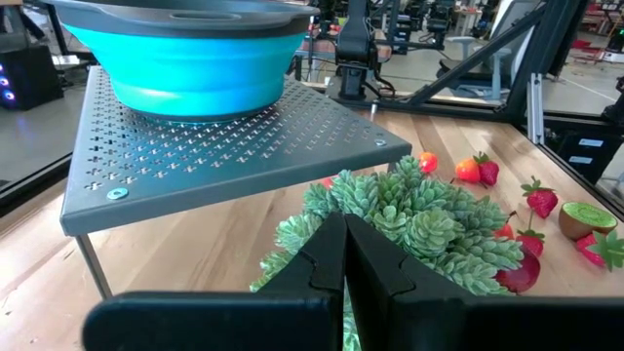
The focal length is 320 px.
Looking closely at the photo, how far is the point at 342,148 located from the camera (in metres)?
0.230

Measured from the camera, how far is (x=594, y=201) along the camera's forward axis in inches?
17.96

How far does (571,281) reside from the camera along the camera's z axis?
321 millimetres

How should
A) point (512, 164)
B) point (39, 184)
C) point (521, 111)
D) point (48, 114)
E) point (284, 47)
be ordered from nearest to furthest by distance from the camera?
point (284, 47), point (39, 184), point (512, 164), point (521, 111), point (48, 114)

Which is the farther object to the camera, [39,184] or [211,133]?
[39,184]

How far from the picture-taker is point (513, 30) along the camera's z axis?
0.642 meters

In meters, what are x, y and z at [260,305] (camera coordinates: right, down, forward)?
(-0.006, 0.014, 0.034)

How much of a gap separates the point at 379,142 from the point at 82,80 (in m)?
4.334

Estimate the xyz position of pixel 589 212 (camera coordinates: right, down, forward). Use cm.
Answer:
(32.5, 4.0, 36.8)

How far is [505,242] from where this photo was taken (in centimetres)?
16.4

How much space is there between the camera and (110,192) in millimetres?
164

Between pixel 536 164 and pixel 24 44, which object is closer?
pixel 536 164

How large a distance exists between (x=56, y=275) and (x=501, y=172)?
1.972ft

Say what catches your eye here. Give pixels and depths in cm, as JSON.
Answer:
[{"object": "green plant", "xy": [409, 219], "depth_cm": 16.0}]

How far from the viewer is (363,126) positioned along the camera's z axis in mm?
270

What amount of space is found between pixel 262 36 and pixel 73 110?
3369 mm

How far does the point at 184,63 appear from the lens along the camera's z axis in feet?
0.662

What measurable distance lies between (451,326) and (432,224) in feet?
0.359
